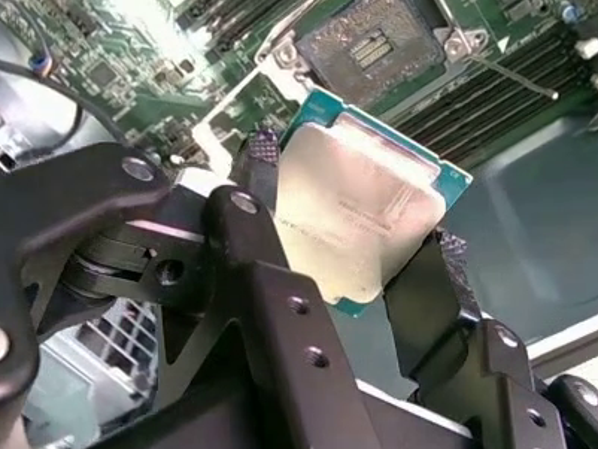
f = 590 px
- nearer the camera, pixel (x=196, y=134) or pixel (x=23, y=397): pixel (x=23, y=397)
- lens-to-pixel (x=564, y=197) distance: 0.281 m
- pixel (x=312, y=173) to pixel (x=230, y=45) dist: 0.184 m
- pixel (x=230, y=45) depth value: 0.303 m
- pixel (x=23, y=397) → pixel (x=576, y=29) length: 0.293 m
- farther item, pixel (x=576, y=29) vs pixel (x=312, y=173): pixel (x=576, y=29)
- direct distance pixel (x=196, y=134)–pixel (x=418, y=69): 0.118 m
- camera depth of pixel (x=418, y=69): 0.308 m
